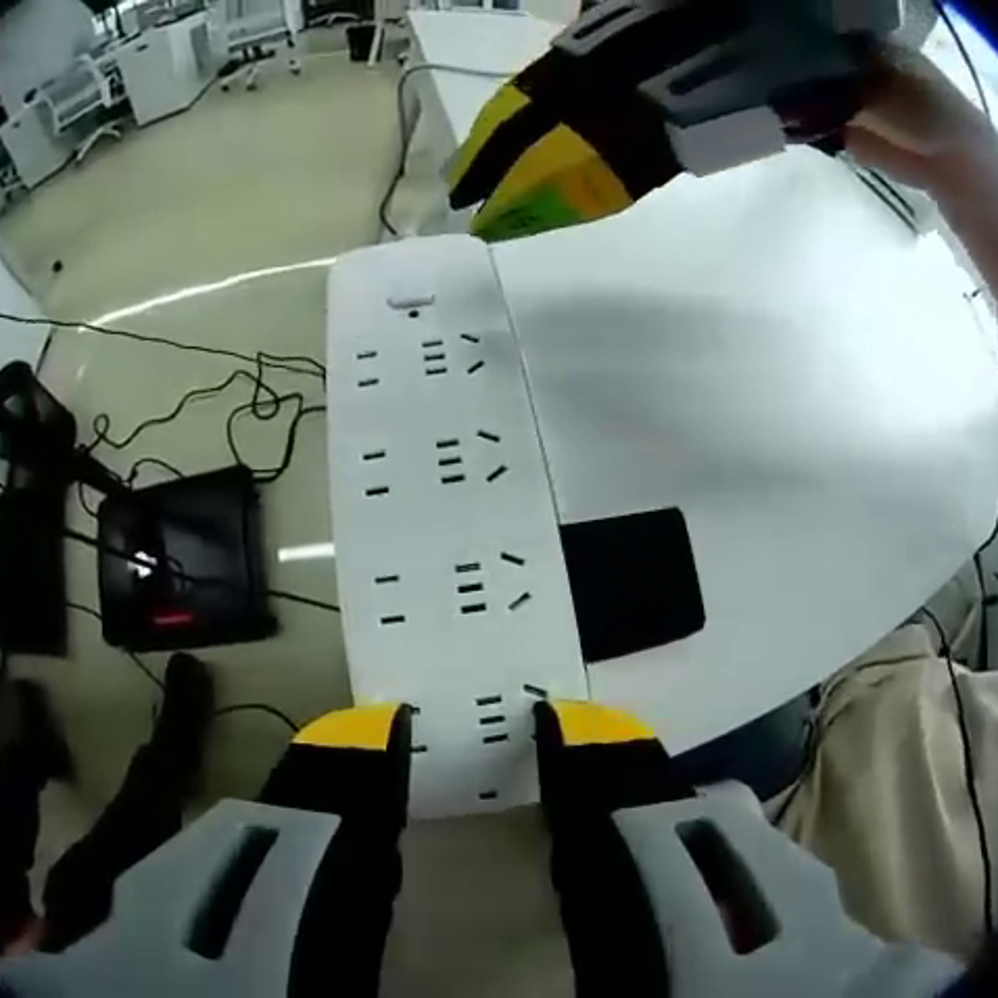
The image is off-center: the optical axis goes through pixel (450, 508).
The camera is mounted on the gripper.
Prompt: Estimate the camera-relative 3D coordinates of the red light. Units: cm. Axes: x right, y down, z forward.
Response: (-60.5, 24.7, 74.1)

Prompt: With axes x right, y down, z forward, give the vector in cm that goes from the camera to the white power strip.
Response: (-0.6, 0.7, 13.9)

